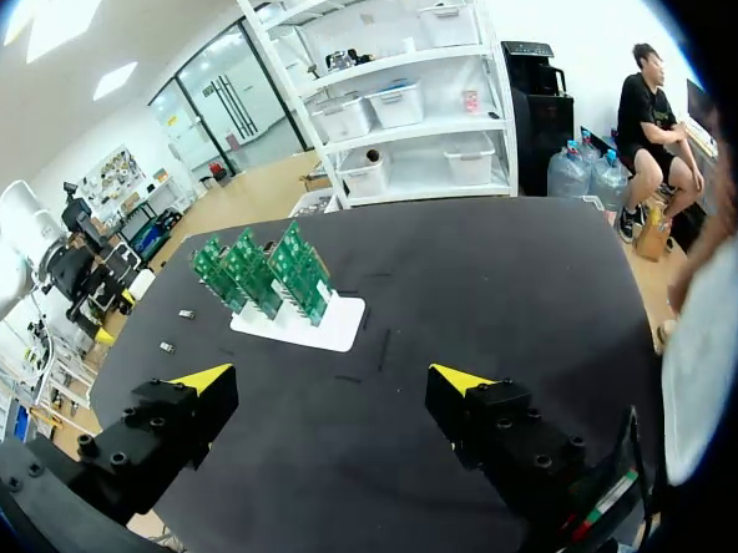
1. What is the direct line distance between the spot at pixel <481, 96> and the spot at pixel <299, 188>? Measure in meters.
I'd say 1.865 m.
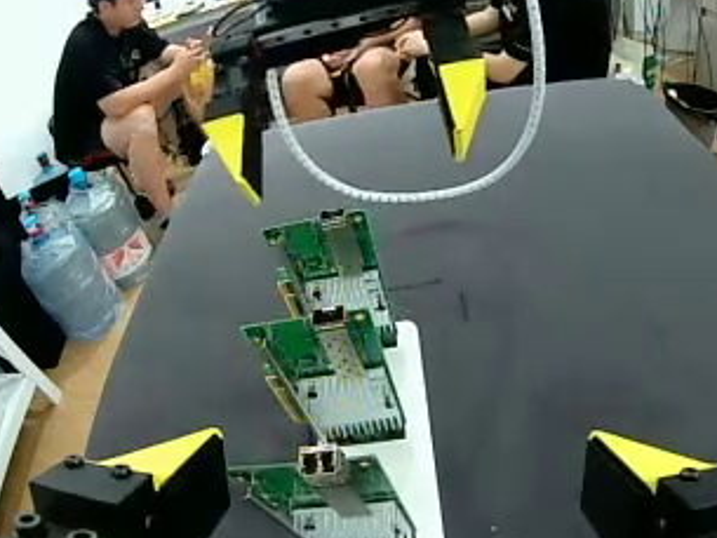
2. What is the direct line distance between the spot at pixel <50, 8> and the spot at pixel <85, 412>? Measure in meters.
I'd say 2.076 m.
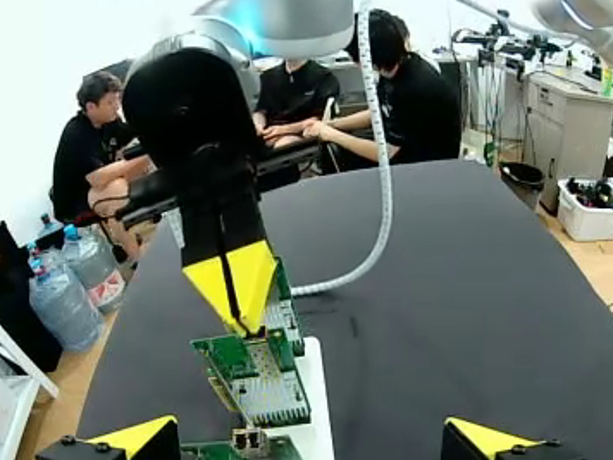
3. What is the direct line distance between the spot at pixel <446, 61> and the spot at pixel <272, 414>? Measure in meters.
I'd say 2.551 m.
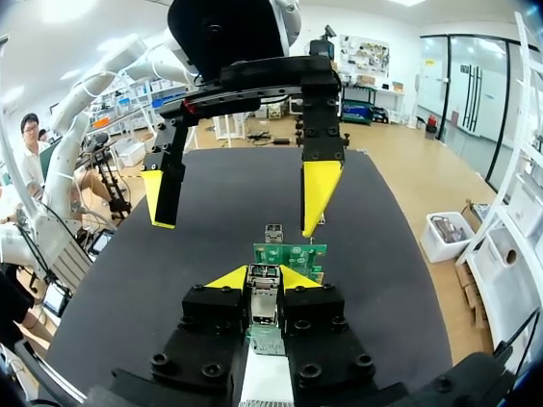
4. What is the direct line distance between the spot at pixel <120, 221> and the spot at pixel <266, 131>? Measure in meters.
I'd say 2.333 m.
